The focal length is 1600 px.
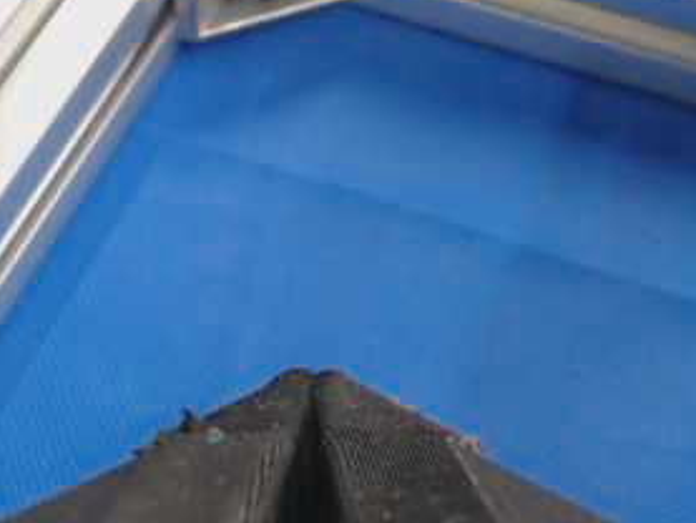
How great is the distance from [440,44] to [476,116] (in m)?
0.021

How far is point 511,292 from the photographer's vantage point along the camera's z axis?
0.940 ft

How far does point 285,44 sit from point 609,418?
4.15 inches

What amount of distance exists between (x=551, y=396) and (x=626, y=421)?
1.3 centimetres

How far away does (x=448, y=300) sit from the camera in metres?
0.284

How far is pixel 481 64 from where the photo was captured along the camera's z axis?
32.5 cm

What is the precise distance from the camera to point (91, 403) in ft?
0.867

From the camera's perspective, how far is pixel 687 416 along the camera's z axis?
272 millimetres

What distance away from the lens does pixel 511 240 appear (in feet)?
0.968

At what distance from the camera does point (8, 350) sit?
270 mm

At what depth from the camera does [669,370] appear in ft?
0.912

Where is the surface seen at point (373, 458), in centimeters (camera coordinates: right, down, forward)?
(0.2, 1.4, 11.3)

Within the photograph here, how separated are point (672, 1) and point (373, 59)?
5.9 centimetres

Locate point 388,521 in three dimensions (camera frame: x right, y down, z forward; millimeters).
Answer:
(2, 16, 96)

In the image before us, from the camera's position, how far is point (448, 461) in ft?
0.363

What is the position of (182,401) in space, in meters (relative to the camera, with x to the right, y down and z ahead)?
(-0.028, 0.023, 0.266)
